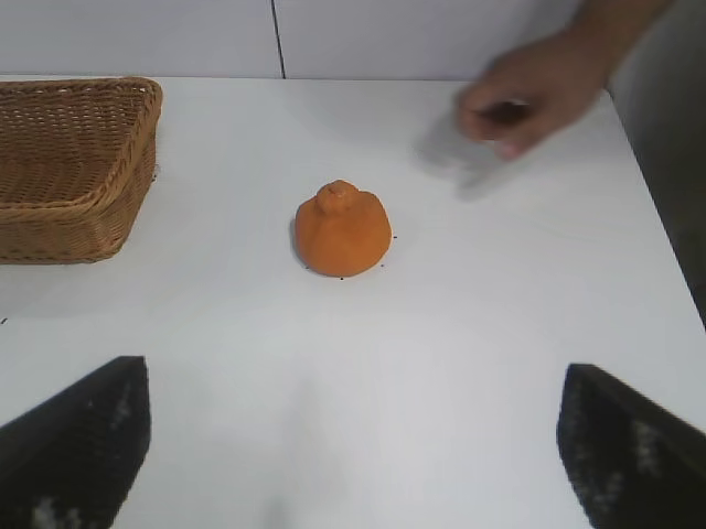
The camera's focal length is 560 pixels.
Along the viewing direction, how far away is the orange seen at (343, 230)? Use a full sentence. The z-distance from the camera to the orange seen at (343, 230) is 44.6 centimetres.
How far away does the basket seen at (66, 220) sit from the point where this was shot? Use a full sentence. The camera depth at the basket seen at (66, 220) is 43.3 centimetres.
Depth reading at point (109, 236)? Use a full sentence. Point (109, 236) appears at a camera distance of 47.0 centimetres.
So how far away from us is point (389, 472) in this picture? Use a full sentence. Point (389, 472) is at a depth of 35.2 centimetres.
